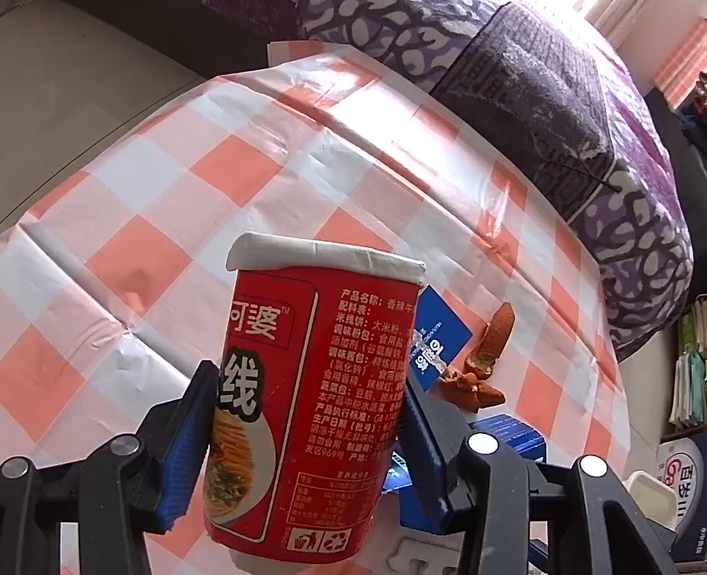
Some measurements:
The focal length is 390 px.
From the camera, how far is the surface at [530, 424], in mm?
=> Approx. 313 millimeters
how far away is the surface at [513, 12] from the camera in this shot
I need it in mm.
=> Approx. 539 millimeters
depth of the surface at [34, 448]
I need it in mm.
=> Approx. 160 millimeters
